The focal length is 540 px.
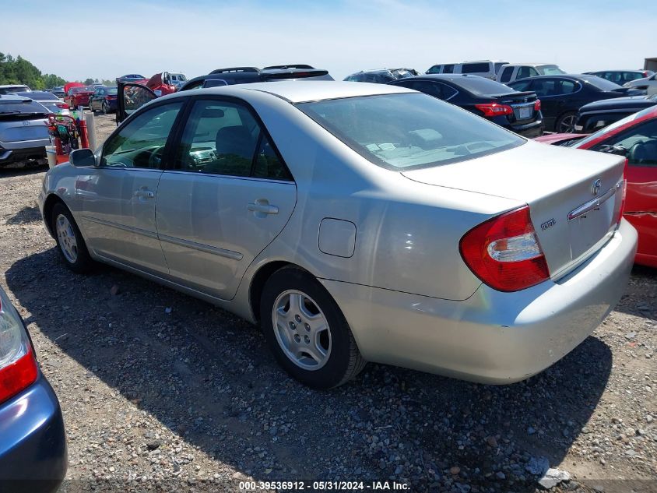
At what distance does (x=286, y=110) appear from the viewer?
2957 millimetres

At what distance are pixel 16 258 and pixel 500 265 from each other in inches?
203

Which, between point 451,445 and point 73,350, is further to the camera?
point 73,350

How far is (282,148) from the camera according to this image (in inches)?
113

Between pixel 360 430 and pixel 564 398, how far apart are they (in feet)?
3.59

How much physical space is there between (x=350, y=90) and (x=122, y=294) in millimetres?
2548

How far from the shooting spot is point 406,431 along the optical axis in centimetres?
264

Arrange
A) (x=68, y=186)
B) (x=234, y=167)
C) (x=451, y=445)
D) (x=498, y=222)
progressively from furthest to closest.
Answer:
(x=68, y=186), (x=234, y=167), (x=451, y=445), (x=498, y=222)

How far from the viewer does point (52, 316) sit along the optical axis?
4.09 m

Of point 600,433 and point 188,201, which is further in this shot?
point 188,201

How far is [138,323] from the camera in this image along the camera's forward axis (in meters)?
3.92

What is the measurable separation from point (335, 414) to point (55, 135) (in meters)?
7.08

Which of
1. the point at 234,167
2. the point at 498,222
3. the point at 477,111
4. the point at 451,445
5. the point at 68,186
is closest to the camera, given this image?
the point at 498,222

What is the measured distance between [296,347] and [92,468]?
1.15 m

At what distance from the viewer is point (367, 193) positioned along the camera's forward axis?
2.45 m

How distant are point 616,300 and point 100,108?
30720 millimetres

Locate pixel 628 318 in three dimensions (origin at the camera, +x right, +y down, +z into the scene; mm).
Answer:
(2019, 487, 3609)

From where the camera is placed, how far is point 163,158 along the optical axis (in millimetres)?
3646

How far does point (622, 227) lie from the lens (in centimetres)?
307

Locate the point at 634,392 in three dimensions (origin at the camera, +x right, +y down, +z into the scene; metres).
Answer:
(1.61, 0.77, 2.83)

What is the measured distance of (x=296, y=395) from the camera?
2.97m

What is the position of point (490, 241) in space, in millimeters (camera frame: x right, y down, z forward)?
(649, -22, 2143)

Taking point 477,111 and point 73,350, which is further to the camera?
point 477,111
